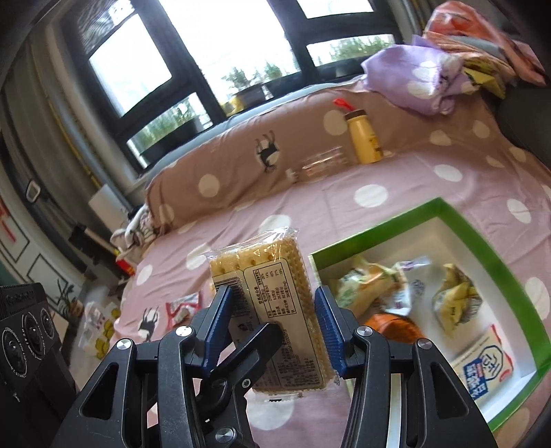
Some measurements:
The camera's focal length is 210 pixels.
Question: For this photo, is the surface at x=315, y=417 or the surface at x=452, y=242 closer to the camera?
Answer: the surface at x=315, y=417

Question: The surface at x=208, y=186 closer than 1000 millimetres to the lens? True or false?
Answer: true

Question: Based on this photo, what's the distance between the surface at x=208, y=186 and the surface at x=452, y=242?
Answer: 600 millimetres

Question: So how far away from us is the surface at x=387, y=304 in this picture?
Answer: 198 millimetres

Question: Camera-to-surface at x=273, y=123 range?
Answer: 506 millimetres

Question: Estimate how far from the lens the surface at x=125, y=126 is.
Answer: 947 millimetres

